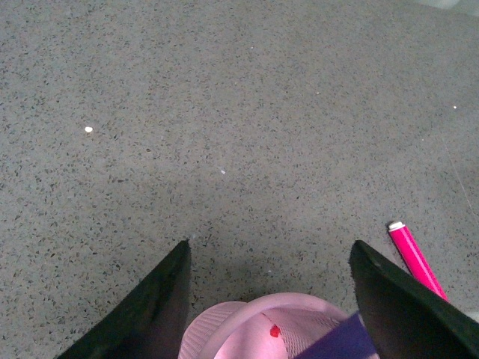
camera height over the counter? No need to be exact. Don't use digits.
twenty-two centimetres

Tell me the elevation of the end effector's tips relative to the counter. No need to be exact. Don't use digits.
thirteen centimetres

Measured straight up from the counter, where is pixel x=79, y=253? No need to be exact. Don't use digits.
zero centimetres

